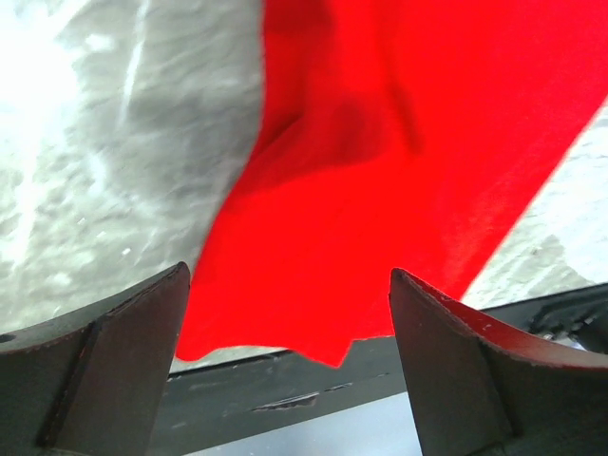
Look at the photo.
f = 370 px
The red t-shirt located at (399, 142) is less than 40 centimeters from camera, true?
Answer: Yes
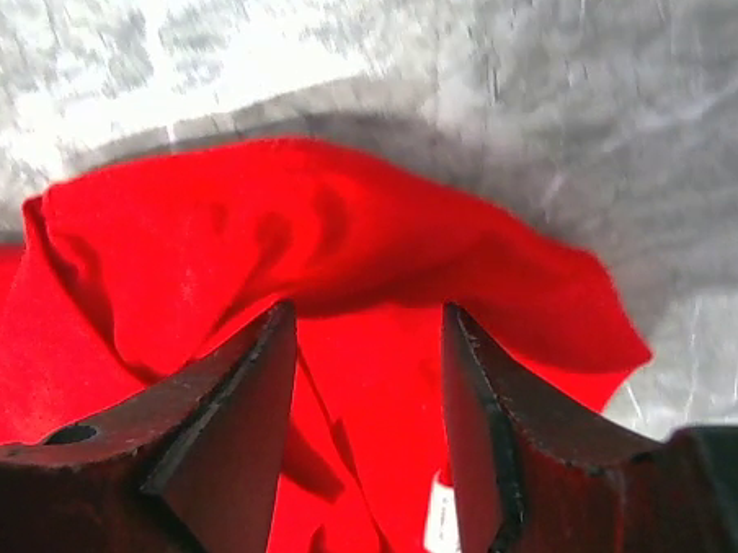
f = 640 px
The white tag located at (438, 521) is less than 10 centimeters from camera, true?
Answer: No
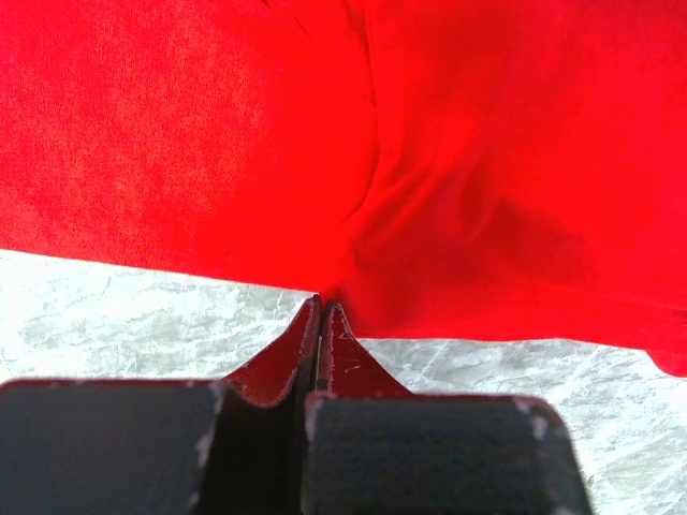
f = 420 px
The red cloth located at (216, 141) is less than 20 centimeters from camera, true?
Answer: Yes
